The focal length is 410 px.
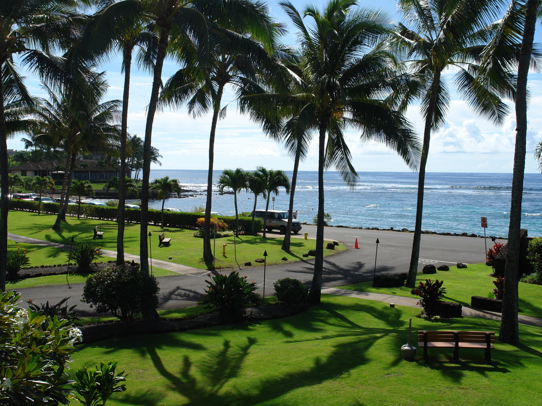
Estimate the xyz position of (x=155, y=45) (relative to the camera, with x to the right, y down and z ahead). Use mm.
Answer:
(-4859, -6614, 17211)

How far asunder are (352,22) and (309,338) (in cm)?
1012

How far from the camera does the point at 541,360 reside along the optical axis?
8100 millimetres

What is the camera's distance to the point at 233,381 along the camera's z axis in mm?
7155

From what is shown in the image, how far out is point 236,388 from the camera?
6.85 metres

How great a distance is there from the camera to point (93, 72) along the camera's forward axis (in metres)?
13.9

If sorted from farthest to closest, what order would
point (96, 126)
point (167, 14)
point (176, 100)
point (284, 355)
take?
1. point (96, 126)
2. point (176, 100)
3. point (167, 14)
4. point (284, 355)

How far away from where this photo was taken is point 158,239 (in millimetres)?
28649

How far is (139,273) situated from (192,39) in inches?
271

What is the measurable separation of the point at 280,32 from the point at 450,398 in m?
13.5

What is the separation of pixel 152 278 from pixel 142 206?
2.19m

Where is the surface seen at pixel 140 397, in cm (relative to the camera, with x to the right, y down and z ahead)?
(-206, 307, 647)

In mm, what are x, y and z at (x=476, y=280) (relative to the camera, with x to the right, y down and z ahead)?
(8956, 3375, 18183)

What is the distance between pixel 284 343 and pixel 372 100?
9204 mm

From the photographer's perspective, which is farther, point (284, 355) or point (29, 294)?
point (29, 294)

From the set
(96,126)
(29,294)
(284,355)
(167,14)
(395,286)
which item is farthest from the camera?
(96,126)

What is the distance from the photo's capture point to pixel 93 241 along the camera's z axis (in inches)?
1054

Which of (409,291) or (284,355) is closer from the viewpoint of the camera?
(284,355)

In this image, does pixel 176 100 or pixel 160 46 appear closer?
pixel 160 46

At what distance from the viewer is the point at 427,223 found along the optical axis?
62.3 m

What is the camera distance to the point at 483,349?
28.5ft

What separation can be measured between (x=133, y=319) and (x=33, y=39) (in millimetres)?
9066

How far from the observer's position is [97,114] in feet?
116
